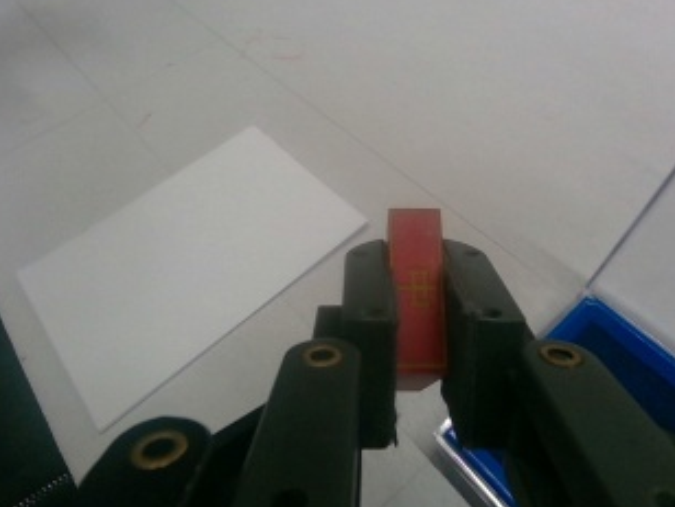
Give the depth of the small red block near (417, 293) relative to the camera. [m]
~0.092 meters.

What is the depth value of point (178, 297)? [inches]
~9.1 inches.

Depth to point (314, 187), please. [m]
~0.255 meters.

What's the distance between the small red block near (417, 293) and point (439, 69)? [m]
~0.246 meters.

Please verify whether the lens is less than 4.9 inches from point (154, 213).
No.

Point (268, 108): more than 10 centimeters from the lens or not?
Yes.

